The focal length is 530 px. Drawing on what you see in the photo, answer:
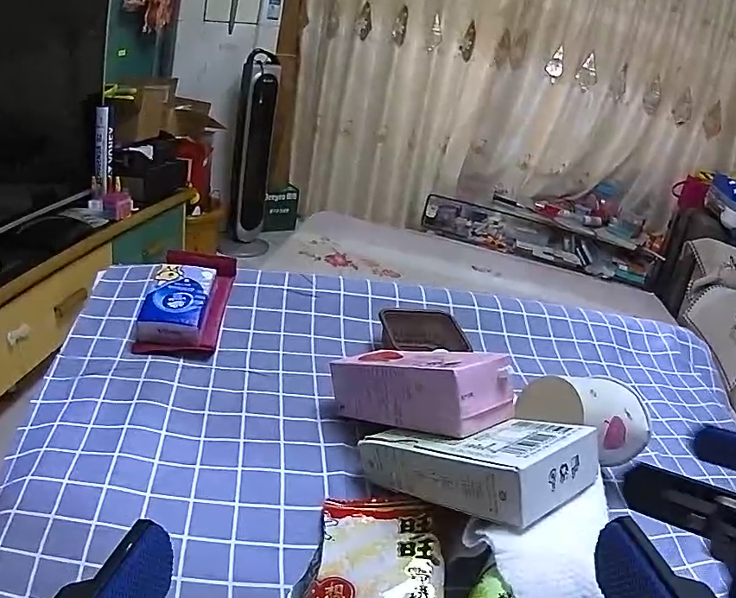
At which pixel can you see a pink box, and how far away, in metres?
(421, 392), 0.288 metres

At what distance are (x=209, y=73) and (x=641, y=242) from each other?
2288 mm

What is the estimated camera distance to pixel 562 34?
2434 mm

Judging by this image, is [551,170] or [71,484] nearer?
[71,484]

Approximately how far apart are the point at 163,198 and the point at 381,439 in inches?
74.64

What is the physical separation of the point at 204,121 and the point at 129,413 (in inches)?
82.27

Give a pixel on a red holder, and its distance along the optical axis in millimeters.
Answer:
(219,304), 447 millimeters

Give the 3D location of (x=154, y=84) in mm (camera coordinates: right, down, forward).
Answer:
(-832, -874, 1867)

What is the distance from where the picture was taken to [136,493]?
0.869ft

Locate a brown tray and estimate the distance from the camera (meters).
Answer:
[426, 332], 0.438 meters

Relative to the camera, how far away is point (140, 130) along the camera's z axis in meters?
1.820

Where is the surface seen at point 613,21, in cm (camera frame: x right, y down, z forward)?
(126.0, -152.1, 232.4)

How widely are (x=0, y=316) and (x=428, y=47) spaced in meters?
2.342

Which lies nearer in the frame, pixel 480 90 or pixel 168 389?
pixel 168 389

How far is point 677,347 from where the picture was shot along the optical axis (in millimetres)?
536

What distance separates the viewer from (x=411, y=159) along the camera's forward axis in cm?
282.9

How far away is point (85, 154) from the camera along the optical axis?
66.65 inches

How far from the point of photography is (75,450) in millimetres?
283

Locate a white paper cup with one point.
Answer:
[599,418]

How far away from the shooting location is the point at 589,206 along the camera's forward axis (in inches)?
105.58

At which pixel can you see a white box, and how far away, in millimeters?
[482,470], 227 millimeters

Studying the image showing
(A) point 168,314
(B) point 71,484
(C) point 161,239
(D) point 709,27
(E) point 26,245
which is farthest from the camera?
(D) point 709,27

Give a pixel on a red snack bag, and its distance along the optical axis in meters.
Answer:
[370, 591], 0.218 meters
